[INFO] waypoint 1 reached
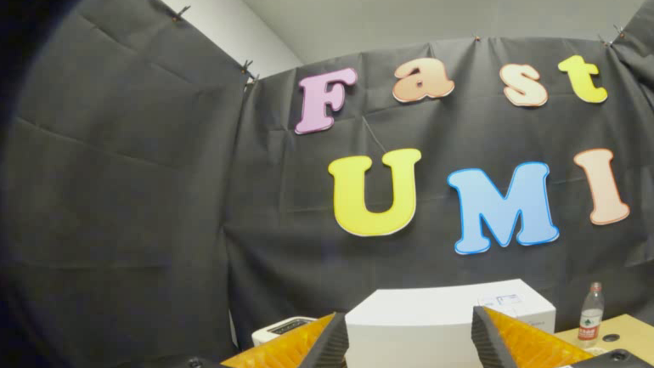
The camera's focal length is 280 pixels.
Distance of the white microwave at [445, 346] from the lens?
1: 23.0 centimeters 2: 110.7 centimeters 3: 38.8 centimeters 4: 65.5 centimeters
3
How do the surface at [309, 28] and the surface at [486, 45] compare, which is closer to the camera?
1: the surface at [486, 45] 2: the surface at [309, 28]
1
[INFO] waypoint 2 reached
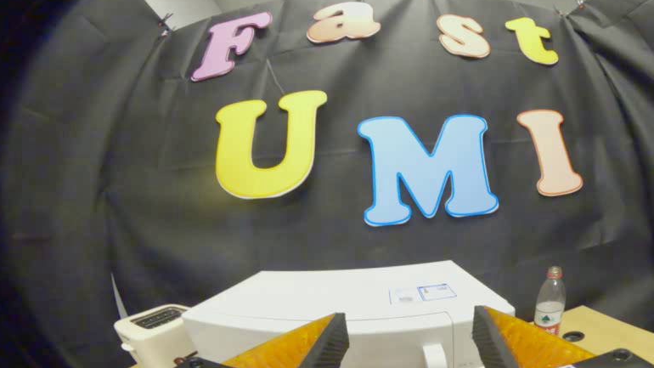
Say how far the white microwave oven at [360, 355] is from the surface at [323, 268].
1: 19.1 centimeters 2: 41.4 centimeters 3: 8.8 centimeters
2
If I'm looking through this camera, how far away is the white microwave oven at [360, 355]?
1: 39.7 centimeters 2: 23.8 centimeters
2
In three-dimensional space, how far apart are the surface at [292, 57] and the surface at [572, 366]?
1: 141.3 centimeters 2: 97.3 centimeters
2
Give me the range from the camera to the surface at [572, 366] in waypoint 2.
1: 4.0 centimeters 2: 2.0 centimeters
1
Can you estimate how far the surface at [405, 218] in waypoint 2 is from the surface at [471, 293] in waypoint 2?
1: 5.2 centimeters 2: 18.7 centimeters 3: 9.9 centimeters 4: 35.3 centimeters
4
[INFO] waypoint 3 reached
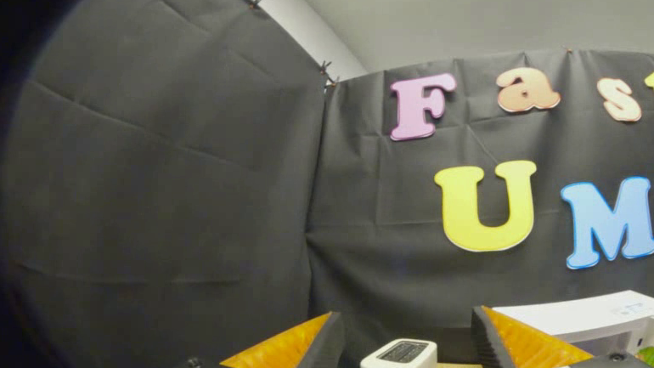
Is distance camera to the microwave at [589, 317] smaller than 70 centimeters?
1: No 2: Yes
2
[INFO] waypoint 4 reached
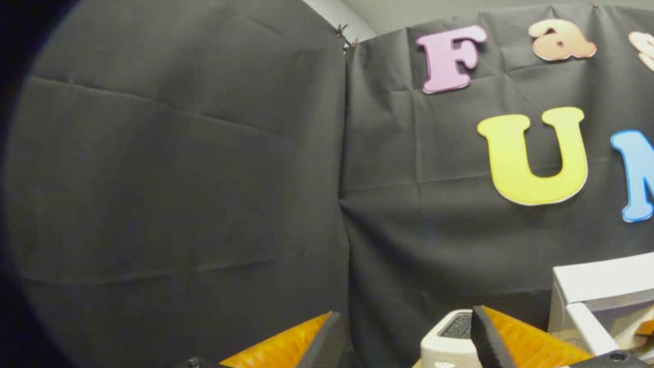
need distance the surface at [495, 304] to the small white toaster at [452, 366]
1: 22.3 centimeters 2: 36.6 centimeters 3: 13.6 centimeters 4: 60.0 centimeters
2
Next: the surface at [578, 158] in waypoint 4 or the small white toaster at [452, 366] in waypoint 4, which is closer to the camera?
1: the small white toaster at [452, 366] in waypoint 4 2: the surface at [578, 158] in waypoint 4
1
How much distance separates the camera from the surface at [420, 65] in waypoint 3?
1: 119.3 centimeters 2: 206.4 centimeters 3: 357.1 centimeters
1
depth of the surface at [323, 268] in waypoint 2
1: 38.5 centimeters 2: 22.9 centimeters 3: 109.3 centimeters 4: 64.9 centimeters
4
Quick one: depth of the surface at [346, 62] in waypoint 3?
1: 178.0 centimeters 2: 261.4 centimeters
2
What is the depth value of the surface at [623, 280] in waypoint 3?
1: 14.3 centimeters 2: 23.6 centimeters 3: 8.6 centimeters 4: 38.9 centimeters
4
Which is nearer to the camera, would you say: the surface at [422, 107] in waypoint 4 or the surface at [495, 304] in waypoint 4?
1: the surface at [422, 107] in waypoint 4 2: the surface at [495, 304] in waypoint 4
2
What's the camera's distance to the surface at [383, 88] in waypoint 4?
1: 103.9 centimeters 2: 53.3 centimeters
1
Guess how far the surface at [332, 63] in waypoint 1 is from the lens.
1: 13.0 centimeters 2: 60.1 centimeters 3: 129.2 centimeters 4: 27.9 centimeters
3
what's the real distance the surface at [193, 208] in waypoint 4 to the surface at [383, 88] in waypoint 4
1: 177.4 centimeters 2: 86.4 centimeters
2
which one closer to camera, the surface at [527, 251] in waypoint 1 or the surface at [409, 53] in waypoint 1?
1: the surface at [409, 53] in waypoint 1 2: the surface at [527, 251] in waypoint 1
2
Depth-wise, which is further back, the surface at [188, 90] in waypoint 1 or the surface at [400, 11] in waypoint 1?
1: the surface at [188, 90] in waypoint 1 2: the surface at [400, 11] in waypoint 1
2
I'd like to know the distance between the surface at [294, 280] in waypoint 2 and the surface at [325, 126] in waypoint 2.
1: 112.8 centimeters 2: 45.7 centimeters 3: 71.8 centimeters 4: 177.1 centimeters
2
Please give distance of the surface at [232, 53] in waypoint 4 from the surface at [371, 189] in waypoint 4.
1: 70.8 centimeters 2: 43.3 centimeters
1
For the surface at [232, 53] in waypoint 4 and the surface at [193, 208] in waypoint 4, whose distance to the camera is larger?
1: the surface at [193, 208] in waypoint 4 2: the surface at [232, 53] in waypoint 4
2
